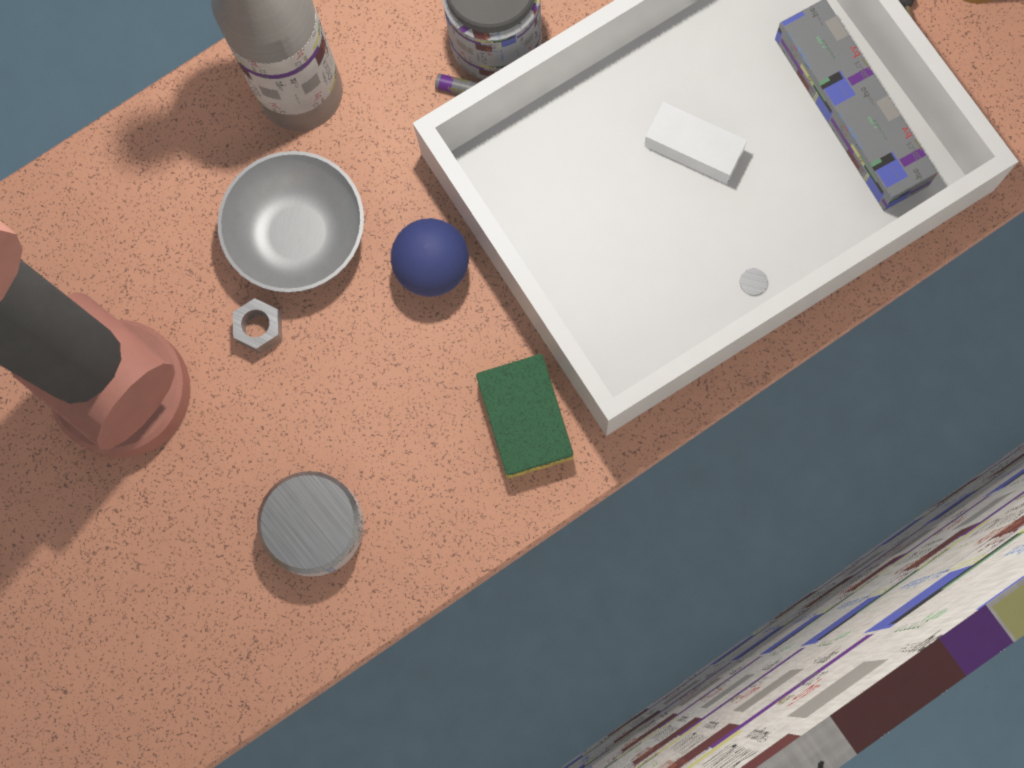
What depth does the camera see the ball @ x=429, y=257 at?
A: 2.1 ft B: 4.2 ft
B
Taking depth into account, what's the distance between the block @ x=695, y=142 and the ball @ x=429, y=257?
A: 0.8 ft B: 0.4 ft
A
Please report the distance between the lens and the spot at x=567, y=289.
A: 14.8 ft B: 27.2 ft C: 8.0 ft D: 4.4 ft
D
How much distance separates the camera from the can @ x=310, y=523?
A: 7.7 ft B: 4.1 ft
B
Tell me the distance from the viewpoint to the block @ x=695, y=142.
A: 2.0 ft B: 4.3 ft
B
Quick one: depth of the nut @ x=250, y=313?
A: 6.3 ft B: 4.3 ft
B
